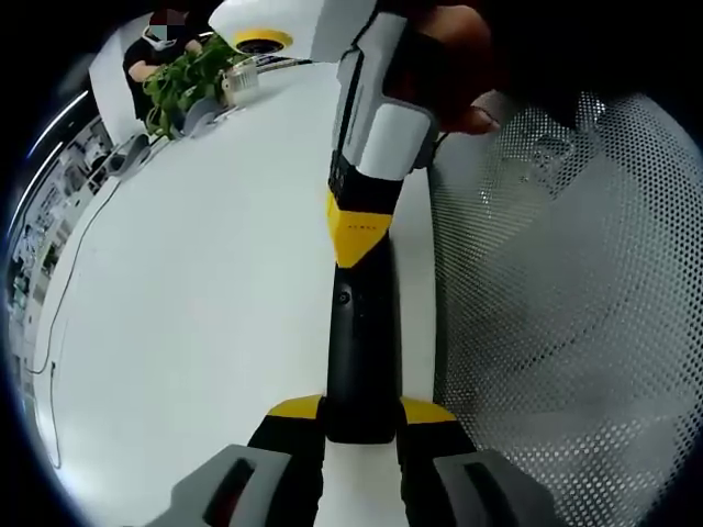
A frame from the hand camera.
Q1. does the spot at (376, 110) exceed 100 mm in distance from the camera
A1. No

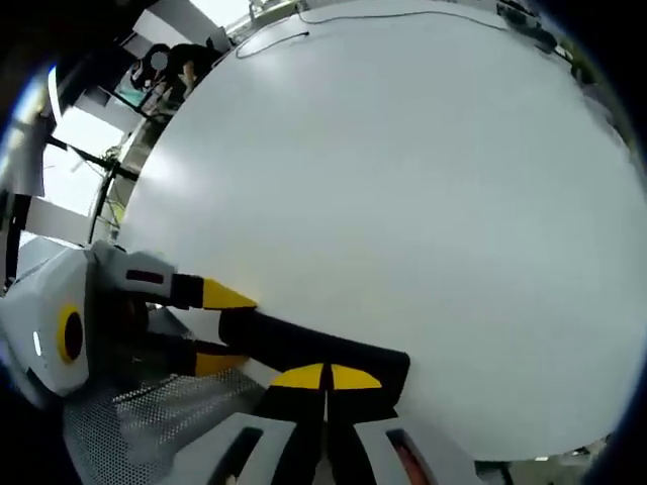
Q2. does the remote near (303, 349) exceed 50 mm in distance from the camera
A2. Yes

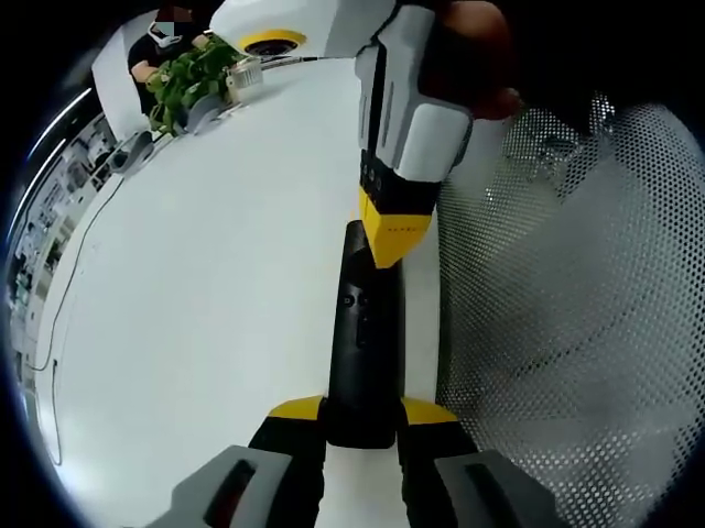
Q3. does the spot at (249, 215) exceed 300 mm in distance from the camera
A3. No

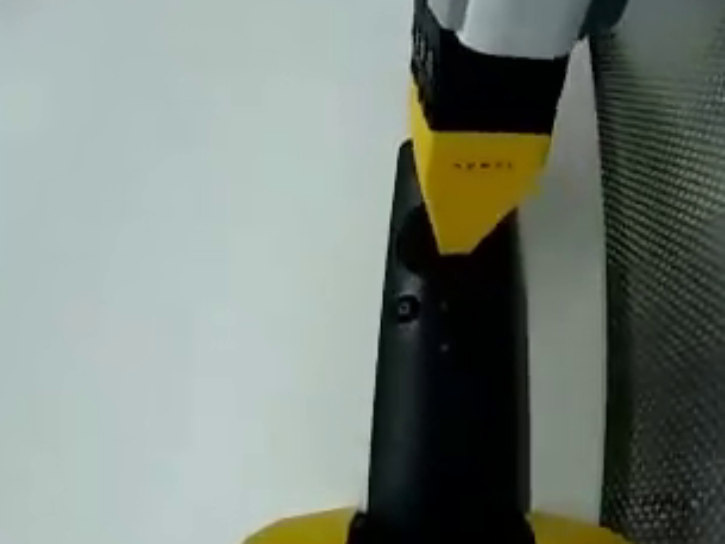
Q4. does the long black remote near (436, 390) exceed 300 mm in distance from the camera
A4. No

